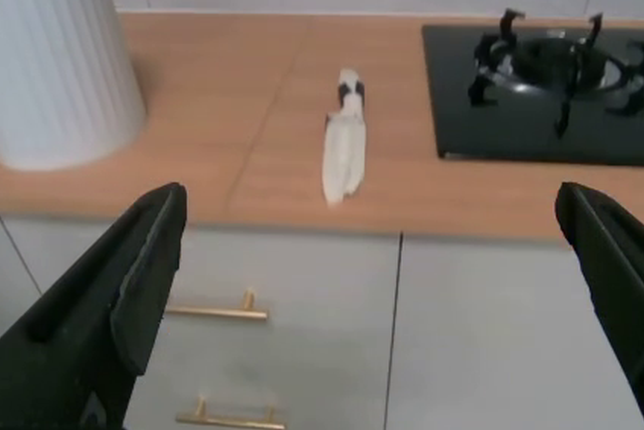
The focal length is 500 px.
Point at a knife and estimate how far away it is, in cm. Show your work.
Position in the image: (344, 152)
Endpoints: (323, 136), (364, 139)
Span in the image = sqrt((364 - 323)**2 + (139 - 136)**2) = 41 px
True span ~ 4.2 cm
Distance from the camera = focal length * true span / span in the image = 500 * 4.2 / 41 = 51.2 cm
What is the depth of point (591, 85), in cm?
60.9
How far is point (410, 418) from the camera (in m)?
0.658
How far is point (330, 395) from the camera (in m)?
0.638
